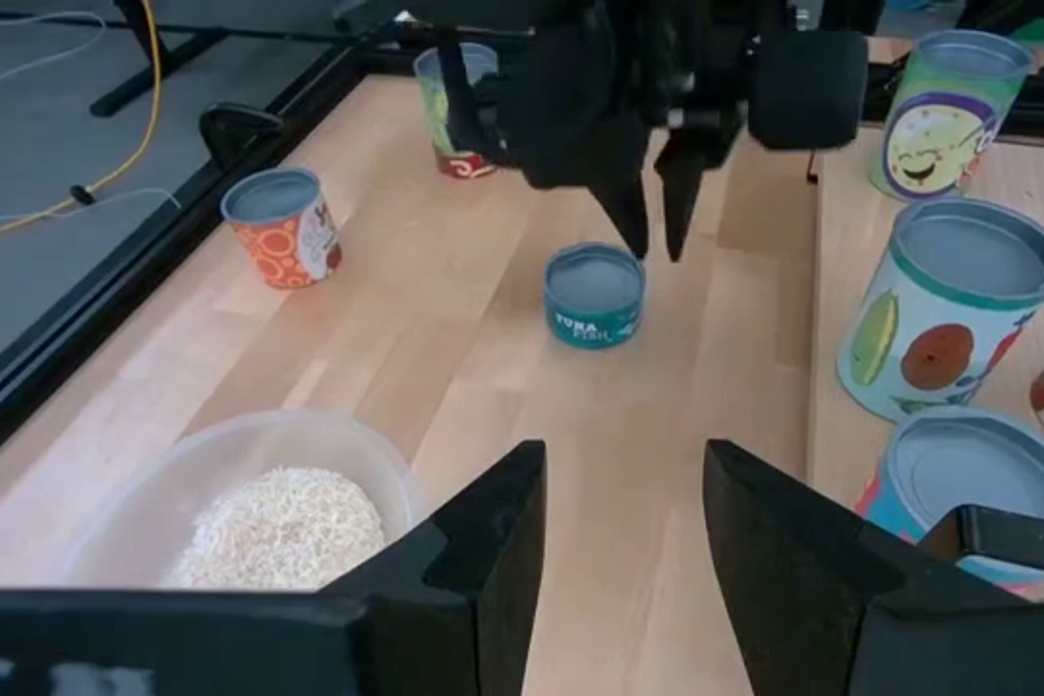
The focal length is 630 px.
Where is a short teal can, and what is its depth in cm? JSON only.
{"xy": [594, 273], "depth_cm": 39.2}
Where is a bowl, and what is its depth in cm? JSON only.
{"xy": [136, 540], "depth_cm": 28.6}
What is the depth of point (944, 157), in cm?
37.8
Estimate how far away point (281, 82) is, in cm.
244.0
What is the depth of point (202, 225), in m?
0.479
